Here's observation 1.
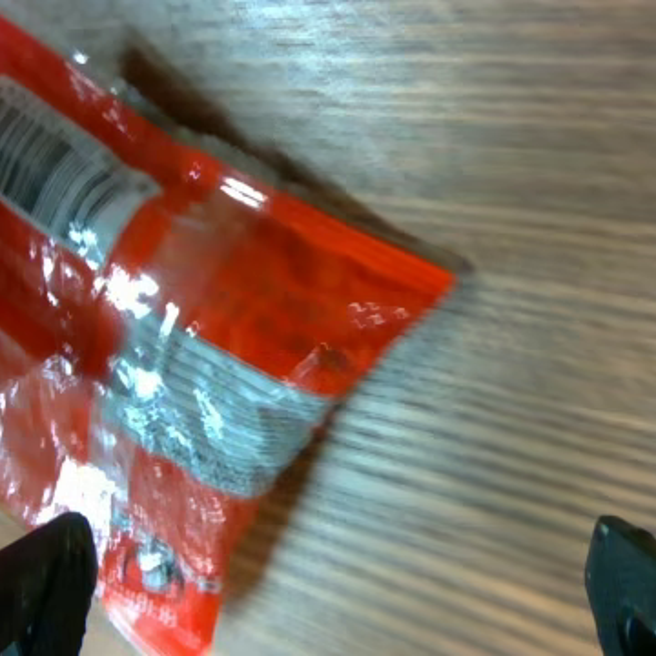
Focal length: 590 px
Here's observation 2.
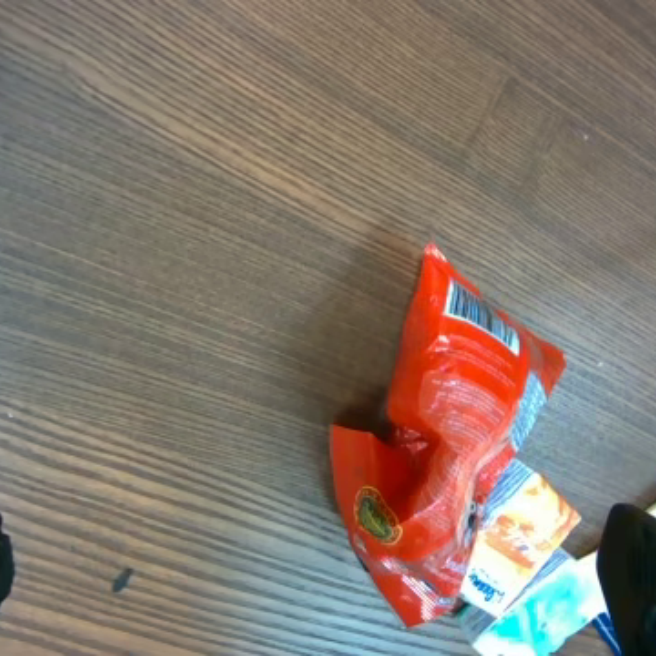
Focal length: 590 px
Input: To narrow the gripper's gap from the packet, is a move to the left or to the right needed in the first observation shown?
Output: left
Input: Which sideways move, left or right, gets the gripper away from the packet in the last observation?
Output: left
